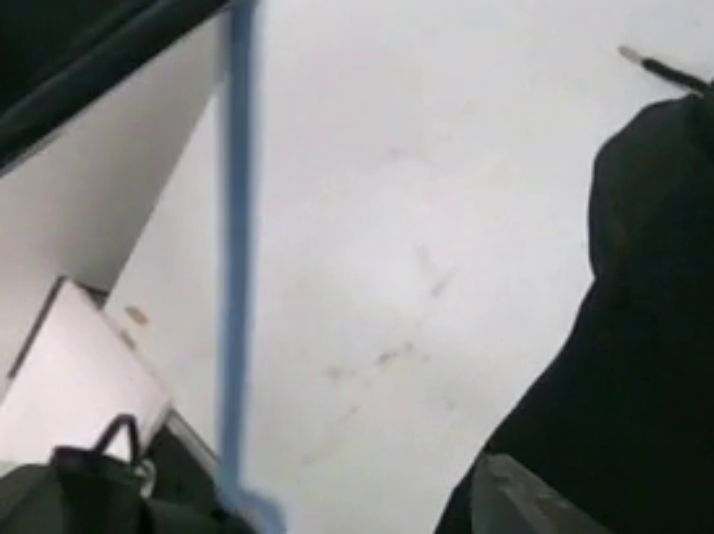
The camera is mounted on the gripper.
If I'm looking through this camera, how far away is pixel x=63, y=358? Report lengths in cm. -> 76.3
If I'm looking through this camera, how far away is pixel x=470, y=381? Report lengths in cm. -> 49.7
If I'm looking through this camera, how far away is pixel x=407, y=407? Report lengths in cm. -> 51.9
